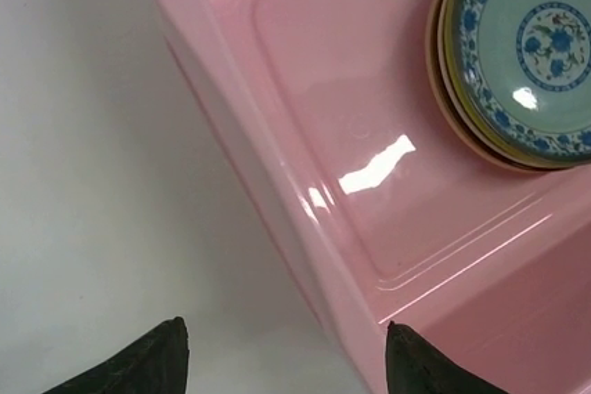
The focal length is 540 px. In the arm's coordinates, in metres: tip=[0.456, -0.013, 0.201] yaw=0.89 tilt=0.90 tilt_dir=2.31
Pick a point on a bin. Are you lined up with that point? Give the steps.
Bin: pixel (489, 255)
Going straight down, the gripper lands at: (247, 304)
Gap right in the image ≈ 0.160 m
Gap up in the image ≈ 0.029 m
Image right, in the arm's axes = (cos(yaw), sin(yaw)) = (cos(0.89), sin(0.89)) = (0.629, 0.777)
Image up, in the arm's axes = (-sin(yaw), cos(yaw)) = (-0.777, 0.629)
Move = gap right * image right + gap up * image up = 0.160 * (0.629, 0.777) + 0.029 * (-0.777, 0.629) = (0.078, 0.143) m
Target = tip + move = (0.456, -0.013) + (0.078, 0.143) = (0.534, 0.130) m
Length of the move = sqrt(0.078^2 + 0.143^2) = 0.163 m
Lined up (within 0.02 m)? 0.163 >= 0.02, so no
